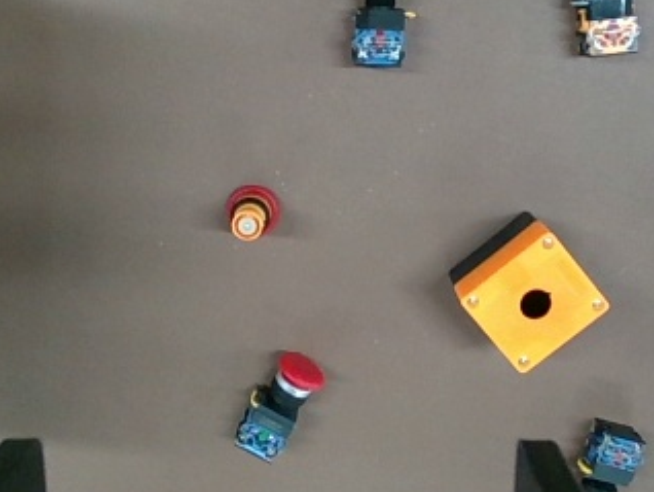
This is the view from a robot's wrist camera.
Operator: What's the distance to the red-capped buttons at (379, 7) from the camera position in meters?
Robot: 0.526 m from the camera.
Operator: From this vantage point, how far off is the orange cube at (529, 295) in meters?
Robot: Approximately 0.547 m.
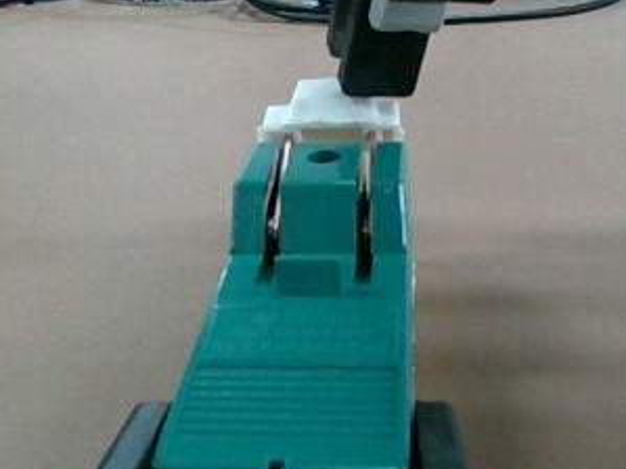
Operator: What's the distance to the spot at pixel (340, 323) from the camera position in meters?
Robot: 0.166 m from the camera.
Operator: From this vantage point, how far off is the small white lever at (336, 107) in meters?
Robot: Approximately 0.227 m.
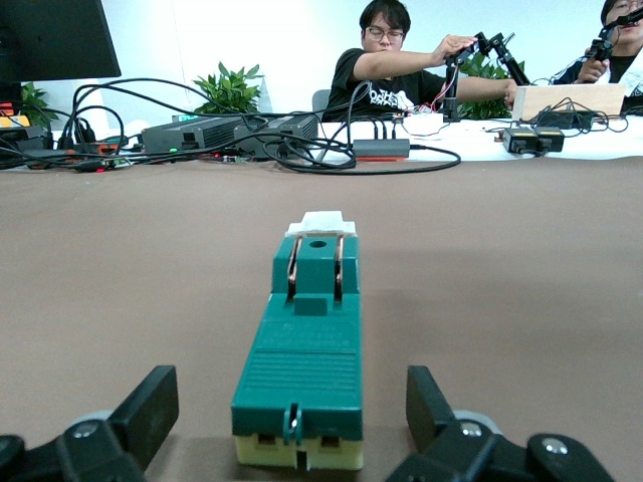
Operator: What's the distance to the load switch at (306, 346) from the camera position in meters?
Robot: 0.150 m from the camera.
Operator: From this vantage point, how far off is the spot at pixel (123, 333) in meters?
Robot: Approximately 0.213 m.
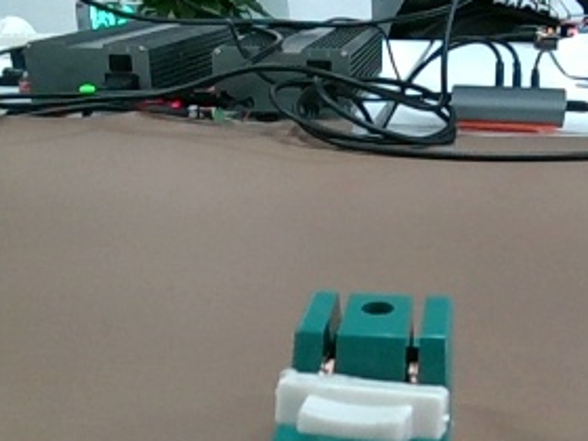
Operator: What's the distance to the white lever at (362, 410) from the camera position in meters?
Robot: 0.170 m from the camera.
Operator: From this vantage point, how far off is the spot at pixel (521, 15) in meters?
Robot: Approximately 1.637 m.
